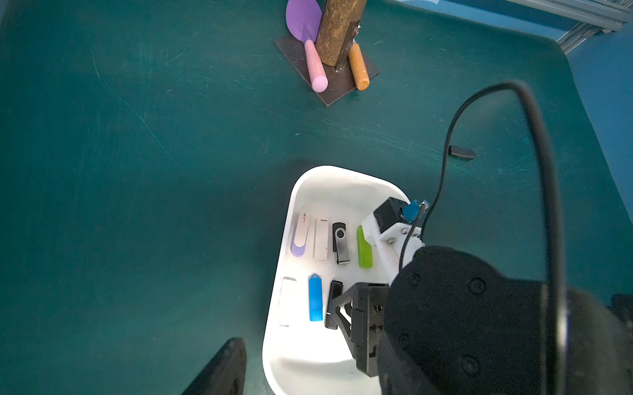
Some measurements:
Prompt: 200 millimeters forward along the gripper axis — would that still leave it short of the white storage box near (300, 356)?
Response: No

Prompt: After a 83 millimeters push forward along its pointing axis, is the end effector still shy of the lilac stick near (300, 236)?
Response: Yes

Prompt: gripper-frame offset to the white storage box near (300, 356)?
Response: 15 millimeters left; 186 millimeters down; 102 millimeters forward

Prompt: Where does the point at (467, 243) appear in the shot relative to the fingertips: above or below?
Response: Above

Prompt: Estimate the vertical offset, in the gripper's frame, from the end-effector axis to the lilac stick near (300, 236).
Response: 80 millimeters down

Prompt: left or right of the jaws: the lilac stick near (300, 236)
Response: Left

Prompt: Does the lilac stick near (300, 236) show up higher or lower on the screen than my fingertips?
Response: Higher

